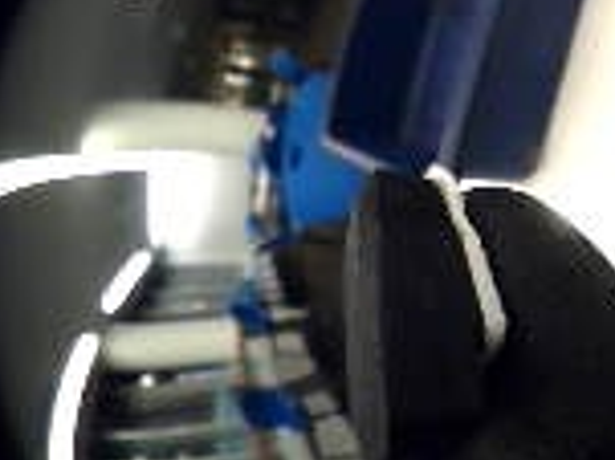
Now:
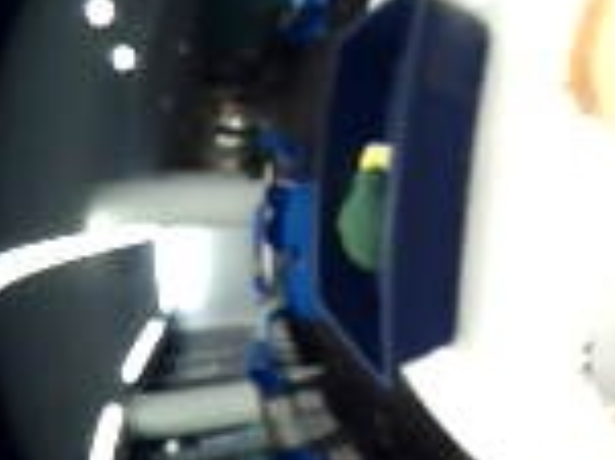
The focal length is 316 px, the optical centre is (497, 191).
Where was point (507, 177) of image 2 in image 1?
out of view
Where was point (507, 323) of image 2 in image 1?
out of view
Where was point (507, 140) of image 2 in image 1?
out of view
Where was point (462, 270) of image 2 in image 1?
[569, 85]
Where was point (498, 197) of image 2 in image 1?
out of view
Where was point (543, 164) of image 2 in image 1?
out of view
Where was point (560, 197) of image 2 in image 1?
out of view
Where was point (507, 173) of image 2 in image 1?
out of view
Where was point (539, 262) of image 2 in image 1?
out of view
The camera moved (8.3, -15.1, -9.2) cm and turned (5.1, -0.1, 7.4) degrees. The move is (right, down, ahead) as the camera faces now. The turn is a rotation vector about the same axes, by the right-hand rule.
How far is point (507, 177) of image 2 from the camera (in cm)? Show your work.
Same point in image 1: out of view, so can't triangulate
Depth by eye ≈ 29.1 cm
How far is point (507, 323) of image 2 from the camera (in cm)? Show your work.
Same point in image 1: out of view, so can't triangulate
Depth by eye ≈ 28.3 cm
